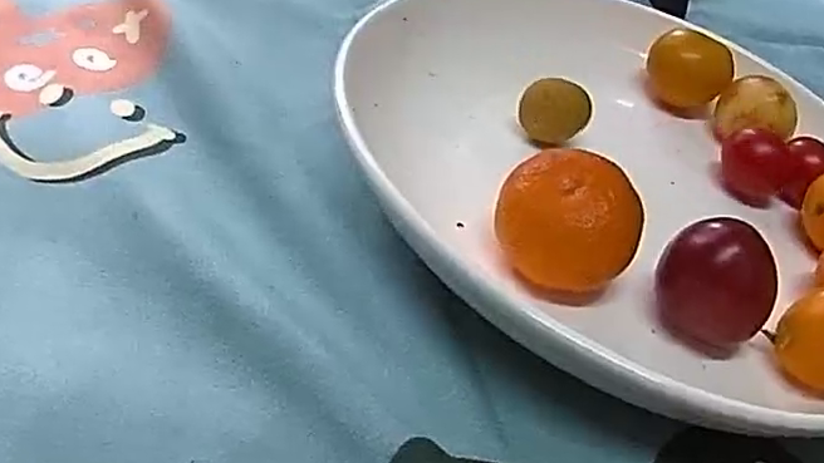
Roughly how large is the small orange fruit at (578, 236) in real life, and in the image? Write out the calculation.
Physical size ≈ 4.4 cm
Opposite edges: (531, 158), (607, 284)
Size in the image = √((607 − 531)² + (284 − 158)²) = 147 px
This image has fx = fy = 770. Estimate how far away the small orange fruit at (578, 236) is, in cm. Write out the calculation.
Distance = focal length × physical size / size in the image = 770 × 4.4 / 147 = 23.0 cm
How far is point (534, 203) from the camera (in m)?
0.220
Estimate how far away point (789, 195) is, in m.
0.303
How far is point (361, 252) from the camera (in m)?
0.241
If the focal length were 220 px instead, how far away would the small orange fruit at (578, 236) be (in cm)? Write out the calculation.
Distance = focal length × physical size / size in the image = 220 × 4.4 / 147 = 6.6 cm
